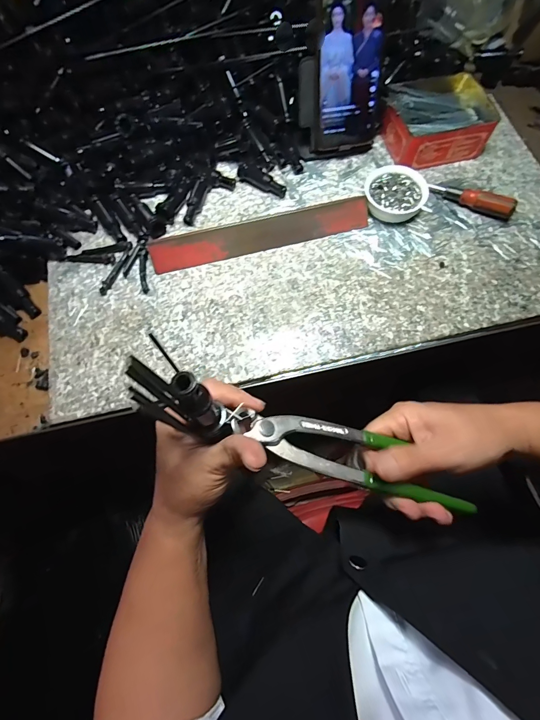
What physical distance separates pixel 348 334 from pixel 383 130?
31.1 cm

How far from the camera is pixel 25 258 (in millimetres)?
410

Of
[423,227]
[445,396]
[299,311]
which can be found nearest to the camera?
[299,311]

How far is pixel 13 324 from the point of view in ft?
1.341

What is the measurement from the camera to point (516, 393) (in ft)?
2.368

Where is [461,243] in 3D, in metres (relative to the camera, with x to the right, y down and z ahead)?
(0.232, -0.142, 0.428)

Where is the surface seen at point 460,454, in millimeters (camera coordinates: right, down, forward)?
(135, 67, 250)

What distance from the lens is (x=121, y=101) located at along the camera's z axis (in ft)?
1.488

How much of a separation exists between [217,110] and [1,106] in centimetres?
27.4

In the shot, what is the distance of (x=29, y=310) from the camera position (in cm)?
42.5

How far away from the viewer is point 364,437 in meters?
0.270

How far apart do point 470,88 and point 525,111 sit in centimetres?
16.1

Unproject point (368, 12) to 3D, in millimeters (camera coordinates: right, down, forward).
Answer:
(105, -371, 377)

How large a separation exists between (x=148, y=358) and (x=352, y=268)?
0.253m

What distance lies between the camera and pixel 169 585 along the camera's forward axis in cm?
26.4

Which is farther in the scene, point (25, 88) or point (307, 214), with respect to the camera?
point (25, 88)

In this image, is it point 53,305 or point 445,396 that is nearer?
point 53,305

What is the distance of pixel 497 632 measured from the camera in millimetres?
264

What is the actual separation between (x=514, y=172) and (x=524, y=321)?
0.738ft

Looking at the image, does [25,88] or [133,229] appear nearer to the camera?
[133,229]

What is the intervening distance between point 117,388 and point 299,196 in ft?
1.064

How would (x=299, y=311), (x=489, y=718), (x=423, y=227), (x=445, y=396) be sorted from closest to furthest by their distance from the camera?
(x=489, y=718)
(x=299, y=311)
(x=423, y=227)
(x=445, y=396)

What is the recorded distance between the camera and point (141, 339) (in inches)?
15.14
